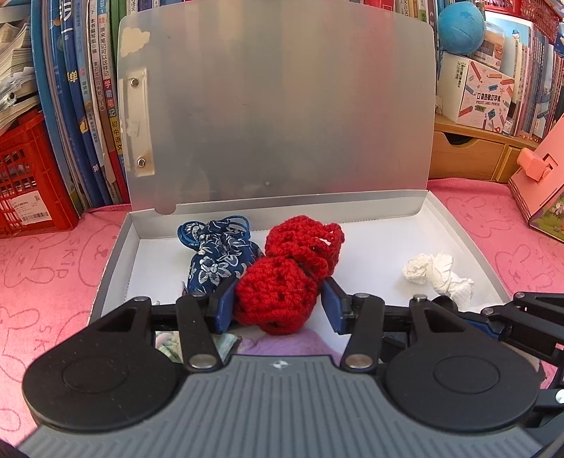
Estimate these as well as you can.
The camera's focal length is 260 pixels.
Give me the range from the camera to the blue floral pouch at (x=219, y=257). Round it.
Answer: 0.17 m
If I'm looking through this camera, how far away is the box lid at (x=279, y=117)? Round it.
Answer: 0.22 m
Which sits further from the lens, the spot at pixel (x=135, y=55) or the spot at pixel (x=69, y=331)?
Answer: the spot at pixel (x=135, y=55)
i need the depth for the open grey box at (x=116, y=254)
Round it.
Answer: 0.18 m
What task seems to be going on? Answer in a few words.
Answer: moving soft items in or out of a box
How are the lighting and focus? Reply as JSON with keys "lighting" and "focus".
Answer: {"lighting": "bright and even", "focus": "mostly sharp"}
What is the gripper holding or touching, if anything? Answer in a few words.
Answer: a red crocheted item
